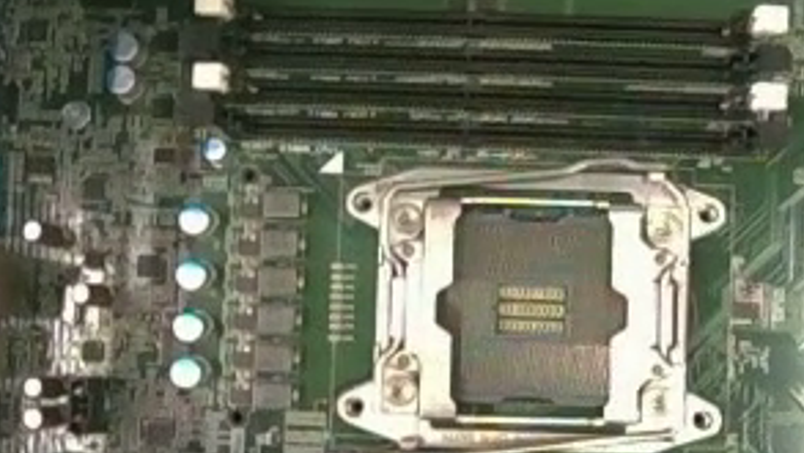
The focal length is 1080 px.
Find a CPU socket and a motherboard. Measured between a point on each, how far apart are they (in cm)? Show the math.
CPU socket: pixel (530, 286), depth ≈ 29.4 cm
Motherboard: pixel (415, 328), depth ≈ 29.0 cm
Difference across the image ≈ 3.3 cm
Depth difference = 29.4 - 29.0 = 0.4 cm
Distance = √(difference across the image² + depth difference²) = √(3.3² + 0.4²) = 3.3 cm
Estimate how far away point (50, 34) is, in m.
0.305
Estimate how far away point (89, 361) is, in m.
0.297
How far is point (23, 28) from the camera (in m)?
0.305
